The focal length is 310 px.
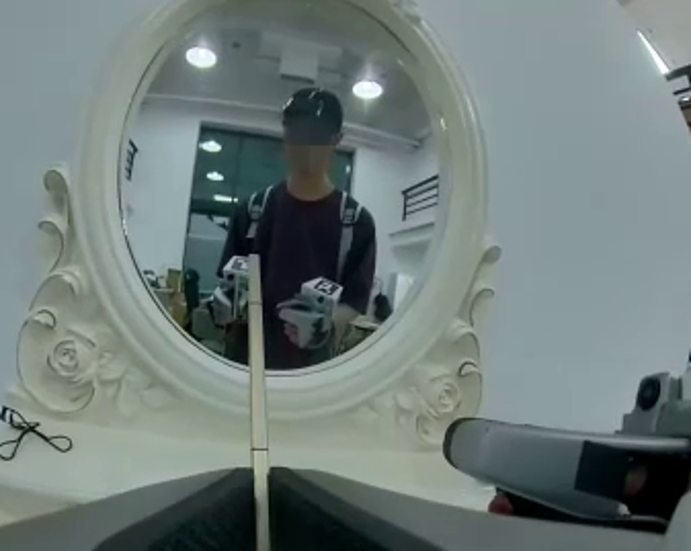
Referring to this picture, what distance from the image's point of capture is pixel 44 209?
263mm

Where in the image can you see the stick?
(257, 394)

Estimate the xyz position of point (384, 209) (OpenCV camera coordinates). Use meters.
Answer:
(0.059, -0.097, 0.474)

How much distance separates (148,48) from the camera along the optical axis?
1.025 feet

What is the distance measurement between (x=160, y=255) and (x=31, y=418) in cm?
27.9

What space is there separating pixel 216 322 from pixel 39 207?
27.4 centimetres

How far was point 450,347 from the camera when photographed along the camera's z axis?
45.0cm

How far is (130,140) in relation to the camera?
33.3 cm

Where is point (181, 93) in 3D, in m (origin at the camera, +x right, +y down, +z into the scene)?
(-0.208, -0.261, 0.364)

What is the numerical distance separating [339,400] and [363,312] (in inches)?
5.19

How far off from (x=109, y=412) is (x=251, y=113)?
44.9 centimetres

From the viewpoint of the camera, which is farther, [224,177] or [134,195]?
[224,177]

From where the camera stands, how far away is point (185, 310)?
14.14 inches

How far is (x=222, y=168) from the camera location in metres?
0.393

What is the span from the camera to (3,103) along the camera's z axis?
239 mm

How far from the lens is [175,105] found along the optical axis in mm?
361

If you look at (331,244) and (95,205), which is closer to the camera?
(95,205)
